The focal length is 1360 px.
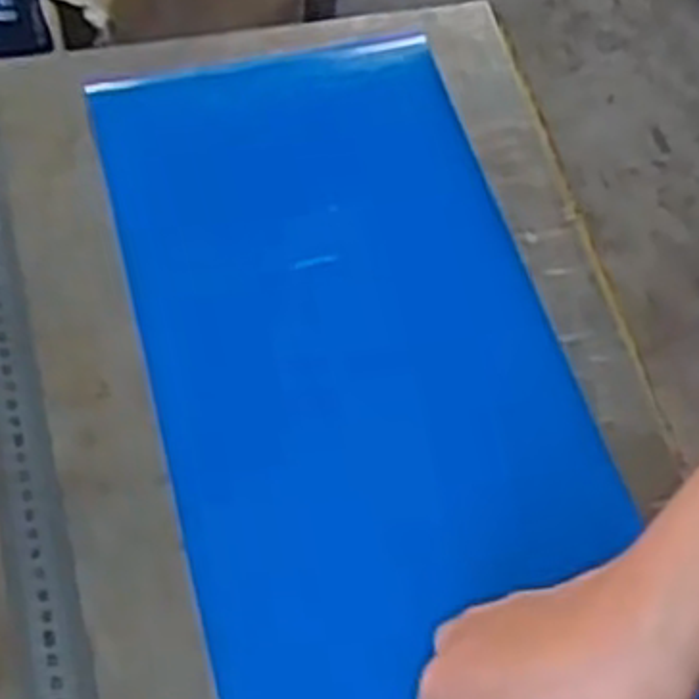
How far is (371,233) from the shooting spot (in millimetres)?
713

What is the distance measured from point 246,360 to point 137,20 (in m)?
0.320

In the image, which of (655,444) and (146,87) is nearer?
(655,444)

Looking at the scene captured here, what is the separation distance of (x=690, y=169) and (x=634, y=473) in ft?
3.768

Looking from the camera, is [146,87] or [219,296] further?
[146,87]

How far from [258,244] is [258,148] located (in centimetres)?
6.6

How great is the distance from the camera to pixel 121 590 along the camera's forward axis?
587mm

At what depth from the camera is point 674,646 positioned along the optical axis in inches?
17.40

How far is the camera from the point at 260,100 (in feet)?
2.532

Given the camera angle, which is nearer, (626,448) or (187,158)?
(626,448)

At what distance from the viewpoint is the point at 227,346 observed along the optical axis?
67.5 cm

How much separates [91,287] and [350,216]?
14.2cm

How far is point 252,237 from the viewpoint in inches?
27.82

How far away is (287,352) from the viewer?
67.9 centimetres

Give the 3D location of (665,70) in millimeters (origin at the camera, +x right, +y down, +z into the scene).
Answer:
(420, -372, 1815)

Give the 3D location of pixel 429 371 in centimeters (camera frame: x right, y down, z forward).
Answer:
(4.0, 1.1, 68.2)

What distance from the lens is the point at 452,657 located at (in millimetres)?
496

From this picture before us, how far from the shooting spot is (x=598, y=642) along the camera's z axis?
0.455m

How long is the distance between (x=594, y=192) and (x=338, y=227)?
1.025m

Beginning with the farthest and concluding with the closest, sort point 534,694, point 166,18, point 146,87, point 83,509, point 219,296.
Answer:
point 166,18, point 146,87, point 219,296, point 83,509, point 534,694

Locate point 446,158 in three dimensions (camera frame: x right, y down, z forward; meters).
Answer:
(0.052, -0.103, 0.733)

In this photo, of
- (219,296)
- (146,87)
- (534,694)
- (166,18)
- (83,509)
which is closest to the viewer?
(534,694)

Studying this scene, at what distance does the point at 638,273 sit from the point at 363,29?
2.961 feet
